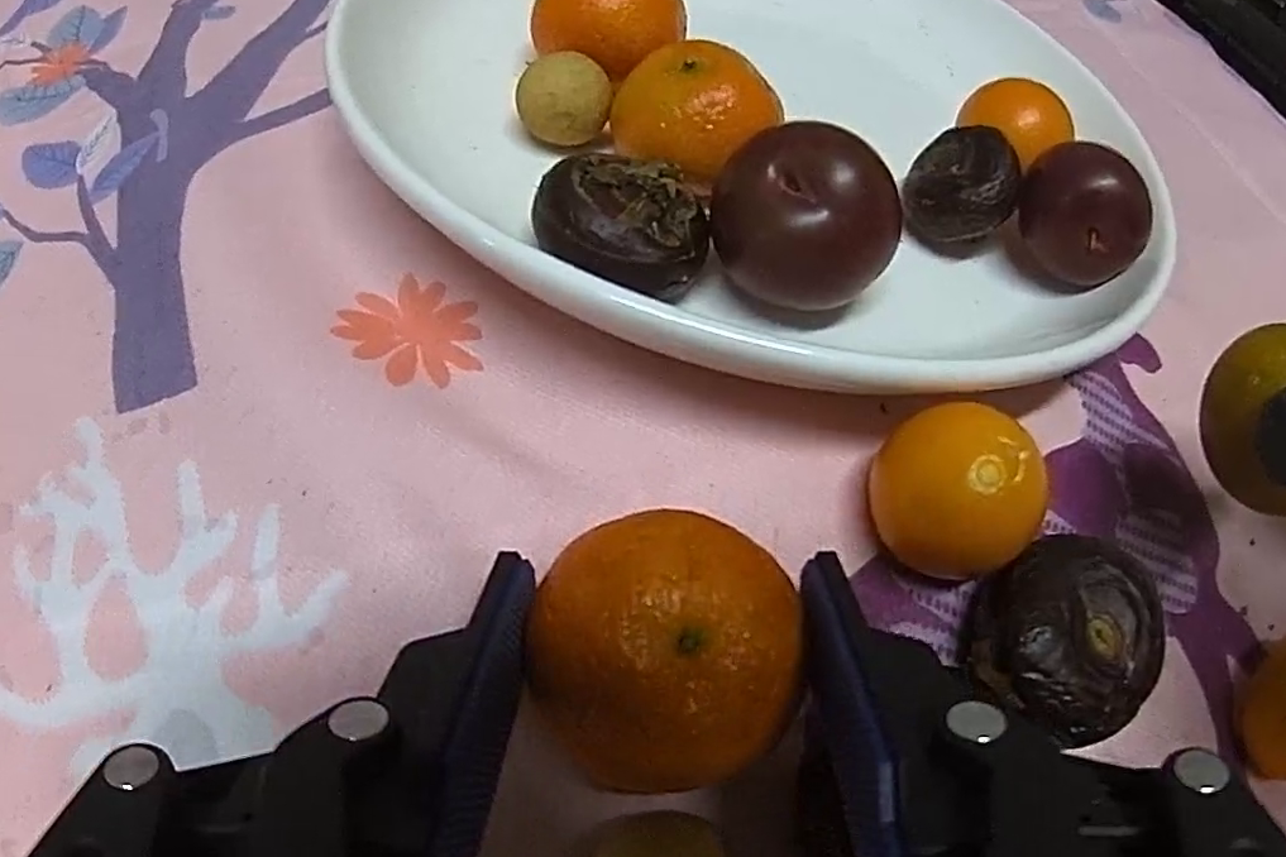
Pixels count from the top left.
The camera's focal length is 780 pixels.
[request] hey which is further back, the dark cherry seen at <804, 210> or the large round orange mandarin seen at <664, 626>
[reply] the dark cherry
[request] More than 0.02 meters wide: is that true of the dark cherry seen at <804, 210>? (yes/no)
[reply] yes
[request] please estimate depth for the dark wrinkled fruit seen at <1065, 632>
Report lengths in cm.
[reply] approximately 12.4 centimeters
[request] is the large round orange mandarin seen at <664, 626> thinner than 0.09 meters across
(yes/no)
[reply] yes
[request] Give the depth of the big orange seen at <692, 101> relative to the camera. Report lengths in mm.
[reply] approximately 175 millimeters
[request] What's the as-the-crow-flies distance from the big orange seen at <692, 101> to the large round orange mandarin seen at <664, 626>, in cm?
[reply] approximately 12.3 centimeters
